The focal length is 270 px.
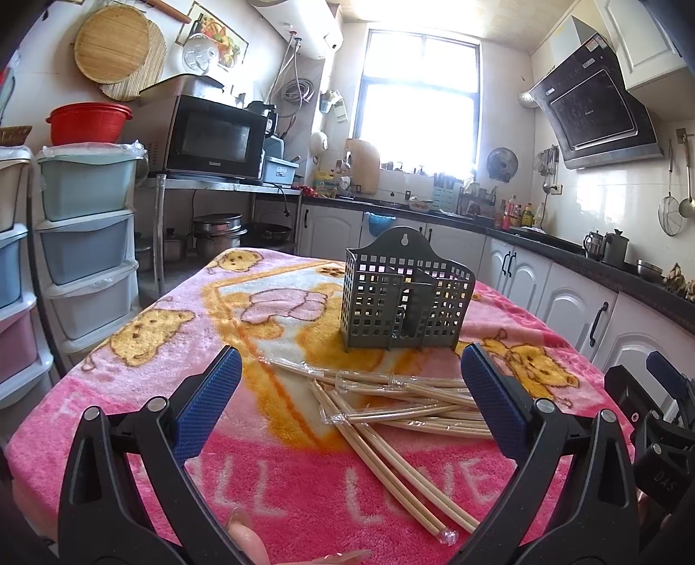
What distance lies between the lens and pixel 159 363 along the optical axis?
24.1 centimetres

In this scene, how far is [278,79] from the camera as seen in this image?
155.1 cm

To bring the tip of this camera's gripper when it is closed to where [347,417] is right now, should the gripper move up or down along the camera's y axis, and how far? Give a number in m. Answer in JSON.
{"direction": "down", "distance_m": 0.092}

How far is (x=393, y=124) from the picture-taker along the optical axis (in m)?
2.114

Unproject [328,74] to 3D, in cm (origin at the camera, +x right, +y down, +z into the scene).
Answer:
(-16.5, -177.4, 185.3)

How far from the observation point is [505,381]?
3.00 inches

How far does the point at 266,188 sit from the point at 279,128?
0.915 meters

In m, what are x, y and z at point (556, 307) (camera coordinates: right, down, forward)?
(0.730, 0.105, 0.719)

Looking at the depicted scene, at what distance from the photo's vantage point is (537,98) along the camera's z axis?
1.117 m

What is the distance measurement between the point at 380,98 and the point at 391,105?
0.135 meters

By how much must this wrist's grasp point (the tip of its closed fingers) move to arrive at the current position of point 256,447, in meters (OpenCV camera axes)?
(-0.074, 0.103, 0.047)

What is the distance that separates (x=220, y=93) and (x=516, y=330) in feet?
3.833

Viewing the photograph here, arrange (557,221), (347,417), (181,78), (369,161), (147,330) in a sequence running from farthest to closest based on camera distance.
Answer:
(369,161) → (557,221) → (181,78) → (147,330) → (347,417)

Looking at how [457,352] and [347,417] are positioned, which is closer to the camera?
[347,417]

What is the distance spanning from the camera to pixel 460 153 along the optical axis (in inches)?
80.84

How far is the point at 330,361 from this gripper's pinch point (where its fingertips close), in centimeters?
19.9

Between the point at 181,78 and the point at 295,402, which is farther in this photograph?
the point at 181,78

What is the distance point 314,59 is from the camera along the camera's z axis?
1.673 meters

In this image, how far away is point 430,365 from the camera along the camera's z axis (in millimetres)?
332

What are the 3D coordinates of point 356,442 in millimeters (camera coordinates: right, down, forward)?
(8, 140, 196)

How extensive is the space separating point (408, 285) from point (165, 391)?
30.8 centimetres

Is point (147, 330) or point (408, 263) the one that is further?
point (408, 263)

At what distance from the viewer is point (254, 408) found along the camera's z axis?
22.0cm

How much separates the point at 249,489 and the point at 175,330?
25.7 centimetres

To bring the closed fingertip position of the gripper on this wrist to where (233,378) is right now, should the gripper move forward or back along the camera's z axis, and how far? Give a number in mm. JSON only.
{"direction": "back", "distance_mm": 33}

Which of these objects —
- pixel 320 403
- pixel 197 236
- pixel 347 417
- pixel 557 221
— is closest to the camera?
pixel 347 417

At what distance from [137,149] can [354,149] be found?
6.199ft
